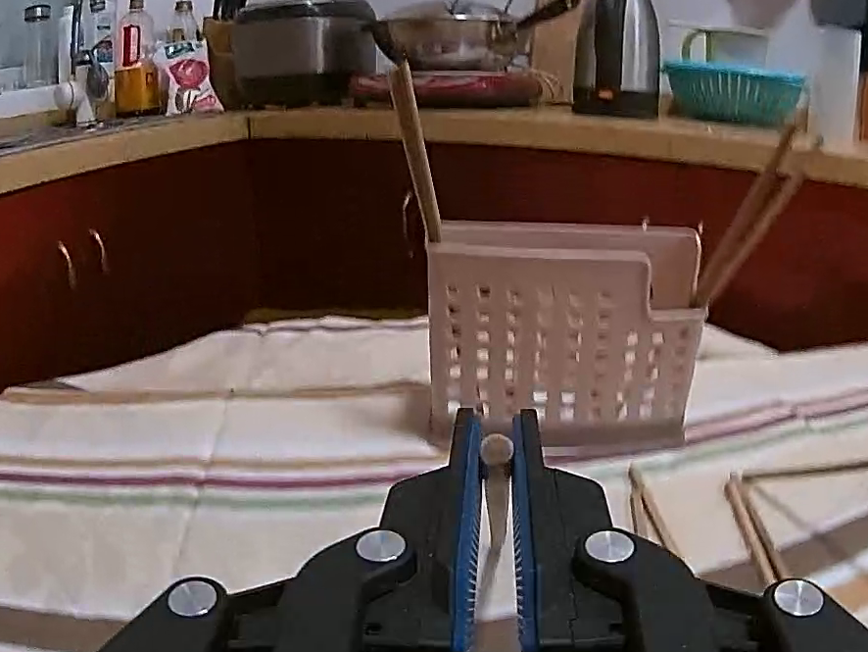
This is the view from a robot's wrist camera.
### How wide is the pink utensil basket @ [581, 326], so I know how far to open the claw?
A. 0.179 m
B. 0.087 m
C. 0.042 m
A.

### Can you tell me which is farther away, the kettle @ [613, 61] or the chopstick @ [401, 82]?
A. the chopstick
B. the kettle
B.

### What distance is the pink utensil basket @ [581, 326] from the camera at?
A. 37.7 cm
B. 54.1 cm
A.

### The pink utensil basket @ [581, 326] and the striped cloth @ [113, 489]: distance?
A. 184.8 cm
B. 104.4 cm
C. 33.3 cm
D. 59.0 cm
C.

